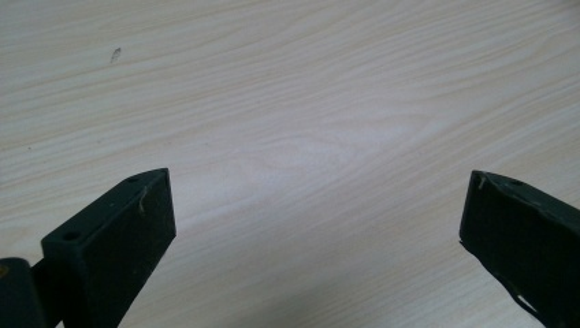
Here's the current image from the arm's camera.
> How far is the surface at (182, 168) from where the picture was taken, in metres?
0.179 m
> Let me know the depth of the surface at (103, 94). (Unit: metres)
0.208 m
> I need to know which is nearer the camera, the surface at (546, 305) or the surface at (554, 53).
the surface at (546, 305)
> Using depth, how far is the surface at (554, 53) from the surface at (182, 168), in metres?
0.293 m
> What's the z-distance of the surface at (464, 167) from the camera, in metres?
0.181 m
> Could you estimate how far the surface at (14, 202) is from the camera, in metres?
0.168 m
